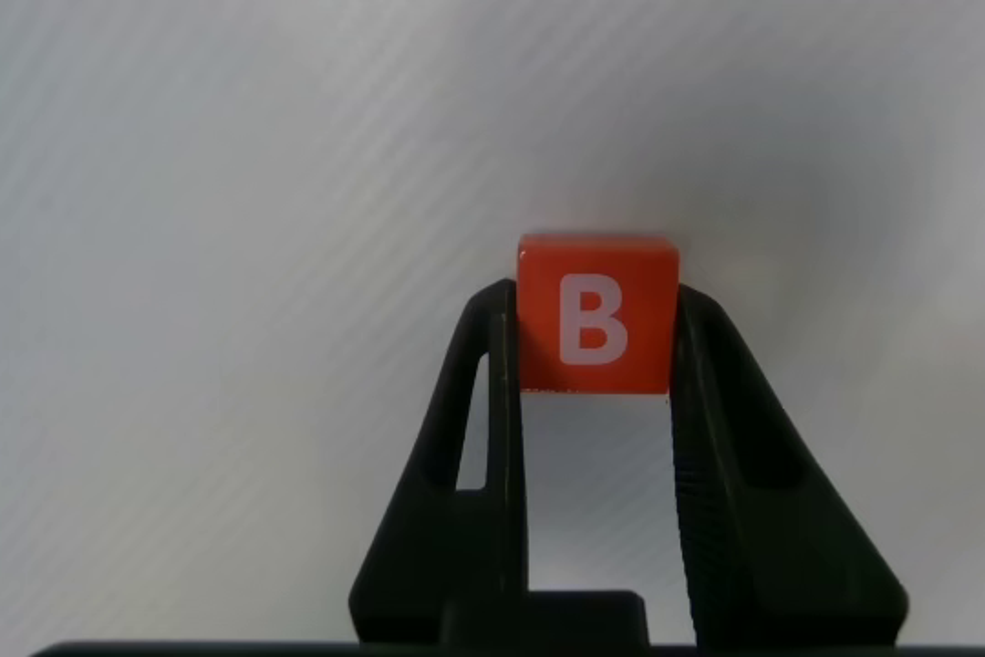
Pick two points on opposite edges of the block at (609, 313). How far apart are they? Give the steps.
True size ~ 3.0 cm
Endpoints: (518, 311), (673, 315)
Apparent size = sqrt((673 - 518)**2 + (315 - 311)**2) = 155 px
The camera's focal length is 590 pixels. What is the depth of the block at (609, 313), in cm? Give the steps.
Distance = focal length * true size / apparent size = 590 * 3.0 / 155 = 11.4 cm
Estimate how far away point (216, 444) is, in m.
0.144
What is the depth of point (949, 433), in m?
0.143
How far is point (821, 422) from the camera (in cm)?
14.2
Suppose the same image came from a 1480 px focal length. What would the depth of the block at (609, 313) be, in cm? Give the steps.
Distance = focal length * true size / apparent size = 1480 * 3.0 / 155 = 28.6 cm
